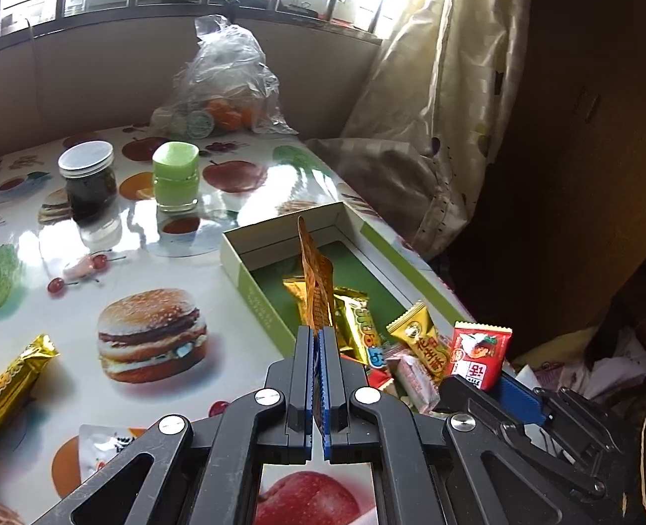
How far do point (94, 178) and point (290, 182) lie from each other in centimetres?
25.3

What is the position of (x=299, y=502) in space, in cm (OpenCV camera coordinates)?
(-1.4, 15.9, 15.7)

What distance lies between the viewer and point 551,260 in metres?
0.731

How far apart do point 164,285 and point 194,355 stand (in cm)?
7.4

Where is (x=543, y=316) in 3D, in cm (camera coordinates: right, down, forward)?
(69.5, 17.0, 77.0)

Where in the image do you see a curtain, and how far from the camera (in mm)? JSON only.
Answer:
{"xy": [444, 72], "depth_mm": 524}

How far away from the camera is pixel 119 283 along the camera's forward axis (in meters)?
0.230

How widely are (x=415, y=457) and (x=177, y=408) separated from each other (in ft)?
0.598

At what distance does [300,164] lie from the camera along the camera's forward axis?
1.461 ft

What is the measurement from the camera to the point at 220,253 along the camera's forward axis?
0.947 ft

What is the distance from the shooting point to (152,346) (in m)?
0.204

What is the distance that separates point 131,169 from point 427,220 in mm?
586

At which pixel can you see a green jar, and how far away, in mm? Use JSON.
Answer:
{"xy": [175, 177], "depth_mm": 281}

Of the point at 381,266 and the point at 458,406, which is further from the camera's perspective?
the point at 381,266

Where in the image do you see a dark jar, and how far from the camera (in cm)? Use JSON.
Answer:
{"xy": [87, 182], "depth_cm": 25.2}

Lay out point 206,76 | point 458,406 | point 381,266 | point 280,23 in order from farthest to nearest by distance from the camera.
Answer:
point 280,23, point 206,76, point 381,266, point 458,406

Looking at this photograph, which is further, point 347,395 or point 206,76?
point 206,76

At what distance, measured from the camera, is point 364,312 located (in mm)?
254

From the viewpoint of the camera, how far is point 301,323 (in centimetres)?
25.6

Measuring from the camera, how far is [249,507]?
0.148 ft

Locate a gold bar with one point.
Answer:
(7, 394)
